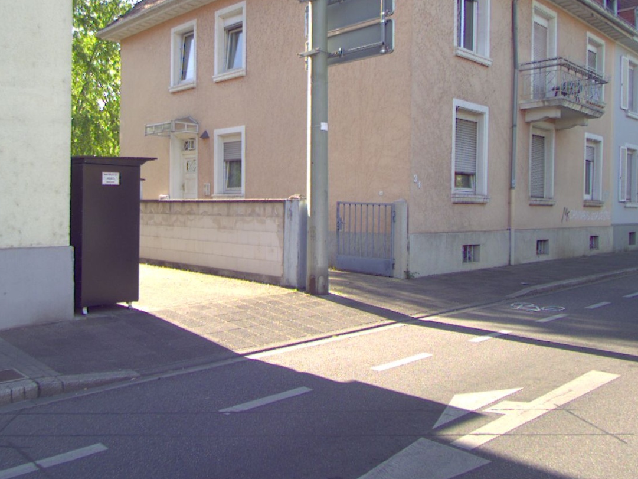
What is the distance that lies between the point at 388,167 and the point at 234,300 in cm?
569

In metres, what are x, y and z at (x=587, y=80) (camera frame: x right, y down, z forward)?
(7.64, -4.48, 18.39)

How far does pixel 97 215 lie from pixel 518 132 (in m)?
12.0

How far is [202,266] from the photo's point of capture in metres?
11.7

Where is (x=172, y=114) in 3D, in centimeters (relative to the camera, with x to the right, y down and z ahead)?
(-463, -380, 1790)

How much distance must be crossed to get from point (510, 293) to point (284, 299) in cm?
473

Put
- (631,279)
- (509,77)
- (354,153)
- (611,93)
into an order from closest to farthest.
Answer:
(354,153)
(631,279)
(509,77)
(611,93)

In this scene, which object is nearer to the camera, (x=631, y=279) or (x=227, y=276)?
(x=227, y=276)

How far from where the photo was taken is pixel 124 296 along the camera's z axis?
7.49m

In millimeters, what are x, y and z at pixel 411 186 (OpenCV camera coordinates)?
(1860, -1076, 12655)

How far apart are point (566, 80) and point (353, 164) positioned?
6.33 meters

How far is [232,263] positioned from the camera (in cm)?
1111

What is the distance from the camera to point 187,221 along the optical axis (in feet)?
39.4

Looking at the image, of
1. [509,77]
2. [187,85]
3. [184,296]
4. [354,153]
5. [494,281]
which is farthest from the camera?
[187,85]

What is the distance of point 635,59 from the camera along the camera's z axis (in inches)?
956

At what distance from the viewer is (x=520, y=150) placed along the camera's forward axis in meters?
16.5

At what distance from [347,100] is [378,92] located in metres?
0.80

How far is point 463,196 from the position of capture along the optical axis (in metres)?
14.0

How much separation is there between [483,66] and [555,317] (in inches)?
298

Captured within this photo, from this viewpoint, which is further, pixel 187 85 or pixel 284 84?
pixel 187 85

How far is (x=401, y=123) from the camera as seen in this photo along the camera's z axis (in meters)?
12.7

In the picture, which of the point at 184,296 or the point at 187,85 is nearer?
the point at 184,296

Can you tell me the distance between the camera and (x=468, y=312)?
30.5 ft
